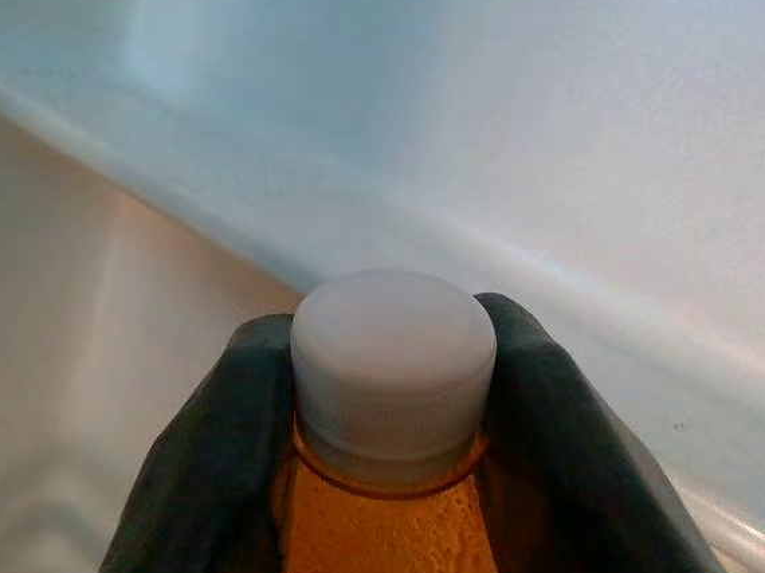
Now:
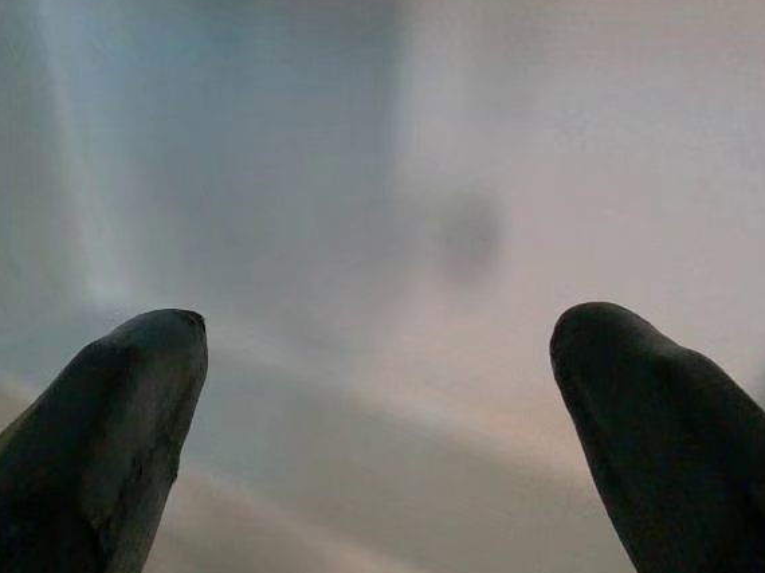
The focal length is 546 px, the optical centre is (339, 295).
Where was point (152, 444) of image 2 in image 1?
on the gripper
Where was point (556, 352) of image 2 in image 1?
on the gripper
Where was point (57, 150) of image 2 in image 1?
out of view
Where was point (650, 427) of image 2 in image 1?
on the gripper
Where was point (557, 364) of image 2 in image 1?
on the gripper
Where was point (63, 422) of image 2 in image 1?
on the gripper
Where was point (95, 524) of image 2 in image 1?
on the gripper
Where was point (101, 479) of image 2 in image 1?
on the gripper
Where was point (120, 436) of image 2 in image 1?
on the gripper
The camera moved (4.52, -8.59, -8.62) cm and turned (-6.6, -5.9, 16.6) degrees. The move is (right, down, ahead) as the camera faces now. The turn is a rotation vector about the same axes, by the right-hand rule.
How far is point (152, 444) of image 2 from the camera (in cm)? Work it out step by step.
Same point in image 1: it moves with the camera, so can't triangulate
Estimated depth ~ 7.4 cm
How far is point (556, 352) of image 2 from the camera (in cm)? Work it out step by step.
Same point in image 1: it moves with the camera, so can't triangulate
Estimated depth ~ 9.8 cm
